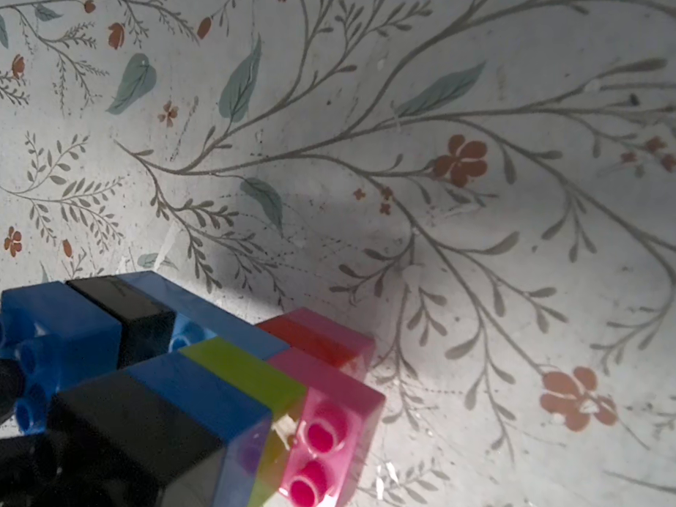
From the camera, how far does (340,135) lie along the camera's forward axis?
18.6 centimetres

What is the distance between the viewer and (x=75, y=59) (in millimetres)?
231

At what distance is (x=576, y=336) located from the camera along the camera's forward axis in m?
0.16

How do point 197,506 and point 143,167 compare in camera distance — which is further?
point 143,167

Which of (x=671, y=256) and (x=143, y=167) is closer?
(x=671, y=256)

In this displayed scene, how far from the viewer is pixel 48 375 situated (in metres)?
0.11

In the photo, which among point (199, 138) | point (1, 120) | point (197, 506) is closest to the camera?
point (197, 506)

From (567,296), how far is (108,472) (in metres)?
0.14

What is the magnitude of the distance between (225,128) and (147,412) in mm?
136

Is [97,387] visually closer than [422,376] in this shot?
Yes

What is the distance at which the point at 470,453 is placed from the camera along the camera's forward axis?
0.18 meters

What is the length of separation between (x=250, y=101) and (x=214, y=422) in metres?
0.14

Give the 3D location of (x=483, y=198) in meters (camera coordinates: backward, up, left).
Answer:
(-0.171, 0.017, -0.044)

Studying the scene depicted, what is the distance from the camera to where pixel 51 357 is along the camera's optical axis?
11.3 cm

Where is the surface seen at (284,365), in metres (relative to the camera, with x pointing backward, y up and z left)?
(-0.136, -0.029, 0.016)

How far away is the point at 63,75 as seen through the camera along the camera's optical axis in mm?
235

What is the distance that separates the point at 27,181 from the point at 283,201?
16.2cm

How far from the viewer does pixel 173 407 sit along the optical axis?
9.7cm

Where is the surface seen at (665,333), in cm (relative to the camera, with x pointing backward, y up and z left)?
(-15.7, -2.1, -8.8)

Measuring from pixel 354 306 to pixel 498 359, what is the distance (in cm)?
5.0

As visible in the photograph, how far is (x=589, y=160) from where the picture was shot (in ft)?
0.53

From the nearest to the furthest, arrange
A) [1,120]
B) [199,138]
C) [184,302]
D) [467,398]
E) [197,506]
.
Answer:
[197,506] → [184,302] → [467,398] → [199,138] → [1,120]

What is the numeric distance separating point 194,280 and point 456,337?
0.11 metres
